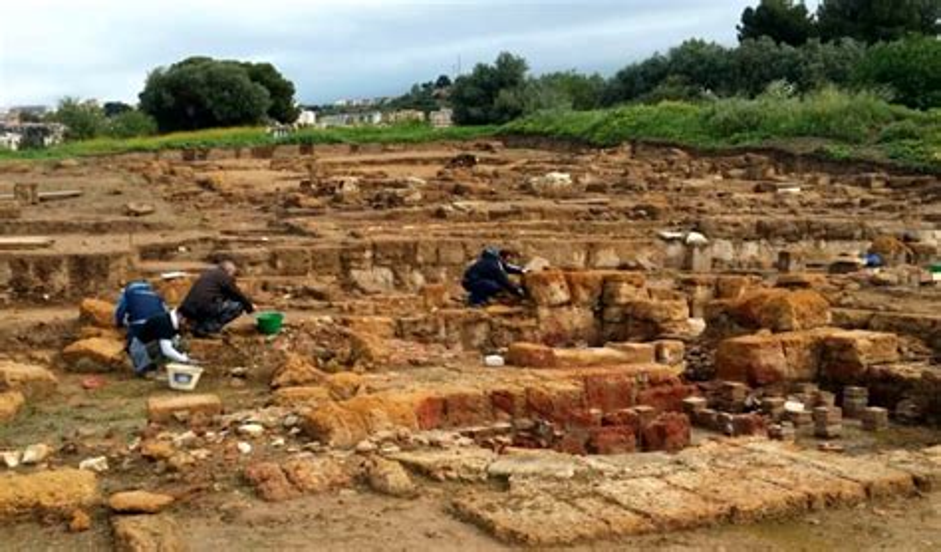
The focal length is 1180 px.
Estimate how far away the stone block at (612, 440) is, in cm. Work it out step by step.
Edges: (588, 440), (637, 440)
Physical size ≈ 34.8 cm
Size in the image = 637 - 588 = 49 px
Depth = focal length · physical size / size in the image = 1180 · 34.8 / 49 = 838.0 cm
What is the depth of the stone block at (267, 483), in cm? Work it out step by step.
Edges: (256, 463), (283, 500)
Physical size ≈ 25.2 cm
Size in the image = √((283 - 256)² + (500 - 463)²) = 46 px
Depth = focal length · physical size / size in the image = 1180 · 25.2 / 46 = 646.4 cm
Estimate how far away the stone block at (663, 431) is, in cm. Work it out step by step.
Edges: (641, 431), (691, 431)
Physical size ≈ 36.9 cm
Size in the image = 691 - 641 = 50 px
Depth = focal length · physical size / size in the image = 1180 · 36.9 / 50 = 870.8 cm
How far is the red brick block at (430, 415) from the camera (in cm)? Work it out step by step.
Edges: (429, 396), (429, 429)
Physical size ≈ 23.5 cm
Size in the image = 429 - 396 = 33 px
Depth = focal length · physical size / size in the image = 1180 · 23.5 / 33 = 840.3 cm
